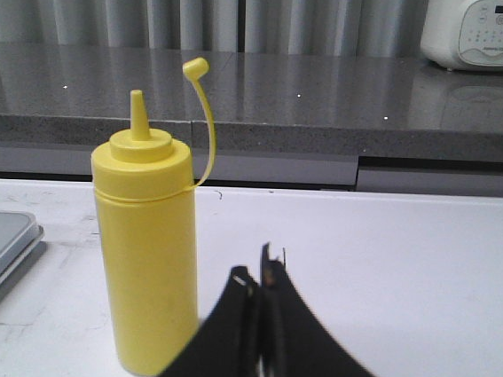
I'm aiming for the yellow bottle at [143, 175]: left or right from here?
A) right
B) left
B
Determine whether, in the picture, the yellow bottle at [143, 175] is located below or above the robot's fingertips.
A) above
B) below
A
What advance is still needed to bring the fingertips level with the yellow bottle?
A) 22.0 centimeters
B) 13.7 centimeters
B
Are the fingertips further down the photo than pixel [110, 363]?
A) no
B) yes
A
